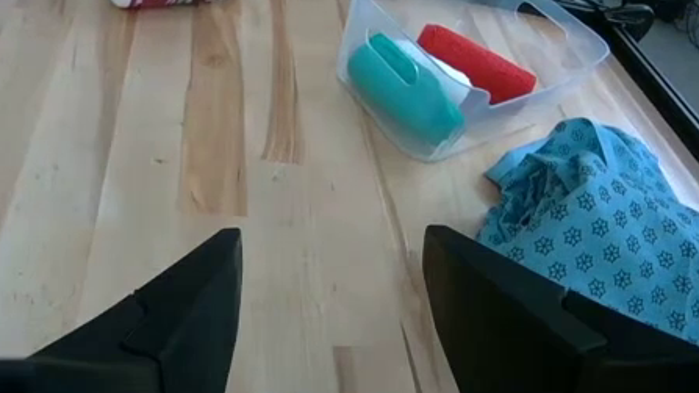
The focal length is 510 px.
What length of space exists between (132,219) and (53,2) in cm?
21.9

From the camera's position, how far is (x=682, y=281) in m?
0.28

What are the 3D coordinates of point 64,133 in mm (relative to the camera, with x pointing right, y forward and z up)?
(-182, 304, 40)

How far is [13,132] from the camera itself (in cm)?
29.1

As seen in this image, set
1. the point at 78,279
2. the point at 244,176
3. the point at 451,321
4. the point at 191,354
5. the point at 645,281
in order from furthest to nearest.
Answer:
the point at 244,176
the point at 645,281
the point at 78,279
the point at 451,321
the point at 191,354

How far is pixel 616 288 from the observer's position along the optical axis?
0.29 meters

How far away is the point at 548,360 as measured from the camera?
0.07 meters

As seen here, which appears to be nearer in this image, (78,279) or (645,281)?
(78,279)

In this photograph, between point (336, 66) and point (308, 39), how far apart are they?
40 millimetres

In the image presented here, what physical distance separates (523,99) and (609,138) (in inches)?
3.08

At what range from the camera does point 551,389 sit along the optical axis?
7.0 cm

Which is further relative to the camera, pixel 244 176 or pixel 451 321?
pixel 244 176

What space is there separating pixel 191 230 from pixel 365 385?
0.427 feet

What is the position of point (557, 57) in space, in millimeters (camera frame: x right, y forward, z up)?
(231, 587, 157)

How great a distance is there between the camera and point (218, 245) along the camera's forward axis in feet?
0.30

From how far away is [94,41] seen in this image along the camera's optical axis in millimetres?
363

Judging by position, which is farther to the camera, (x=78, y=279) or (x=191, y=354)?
(x=78, y=279)

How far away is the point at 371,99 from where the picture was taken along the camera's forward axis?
0.40 m

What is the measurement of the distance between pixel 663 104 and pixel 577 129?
8.28 inches

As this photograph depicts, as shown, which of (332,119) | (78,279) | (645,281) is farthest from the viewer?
(332,119)

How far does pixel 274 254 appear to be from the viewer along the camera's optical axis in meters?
0.30

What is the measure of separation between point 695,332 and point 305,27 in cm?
36.3

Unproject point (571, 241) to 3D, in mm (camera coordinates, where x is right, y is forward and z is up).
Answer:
(119, 291, -24)
